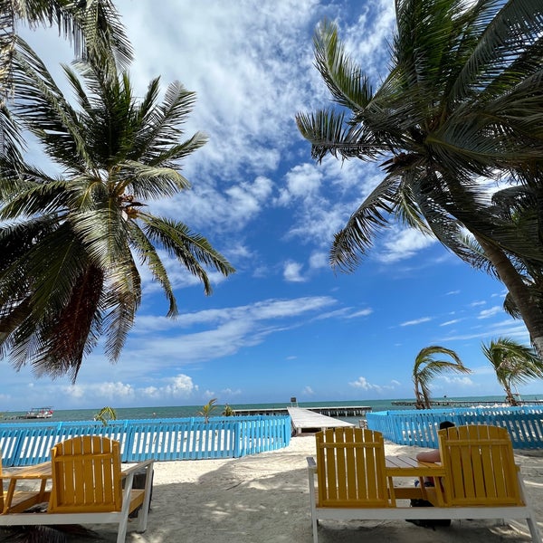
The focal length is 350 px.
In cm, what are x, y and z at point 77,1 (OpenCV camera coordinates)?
(-303, -422, 553)

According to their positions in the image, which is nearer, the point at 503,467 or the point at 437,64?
the point at 503,467

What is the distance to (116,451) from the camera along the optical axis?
3373 millimetres

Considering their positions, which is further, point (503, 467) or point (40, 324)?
point (40, 324)

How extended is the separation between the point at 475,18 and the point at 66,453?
26.0 ft

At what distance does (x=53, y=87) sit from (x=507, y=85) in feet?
26.9

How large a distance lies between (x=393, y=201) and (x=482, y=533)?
239 inches

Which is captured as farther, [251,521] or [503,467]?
[251,521]

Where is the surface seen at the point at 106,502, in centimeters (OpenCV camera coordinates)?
(-155, 217, 333)

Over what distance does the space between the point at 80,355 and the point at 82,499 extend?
5.63 metres

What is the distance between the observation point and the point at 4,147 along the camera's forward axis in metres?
4.47

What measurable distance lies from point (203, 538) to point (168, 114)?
27.9 ft

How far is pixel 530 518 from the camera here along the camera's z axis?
3.11 metres

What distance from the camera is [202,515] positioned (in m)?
4.58

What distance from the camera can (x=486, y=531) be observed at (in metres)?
3.66

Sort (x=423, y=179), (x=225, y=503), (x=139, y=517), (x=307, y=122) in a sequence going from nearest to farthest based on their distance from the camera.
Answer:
(x=139, y=517), (x=225, y=503), (x=423, y=179), (x=307, y=122)

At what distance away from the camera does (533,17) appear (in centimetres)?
421

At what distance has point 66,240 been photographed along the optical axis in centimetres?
689

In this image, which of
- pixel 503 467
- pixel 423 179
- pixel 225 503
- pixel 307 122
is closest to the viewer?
pixel 503 467

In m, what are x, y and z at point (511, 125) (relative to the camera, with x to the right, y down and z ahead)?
(3.48, -2.12, 5.13)

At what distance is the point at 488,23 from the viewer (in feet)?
16.8

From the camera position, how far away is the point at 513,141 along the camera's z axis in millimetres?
5340

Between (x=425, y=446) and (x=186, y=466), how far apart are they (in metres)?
6.35
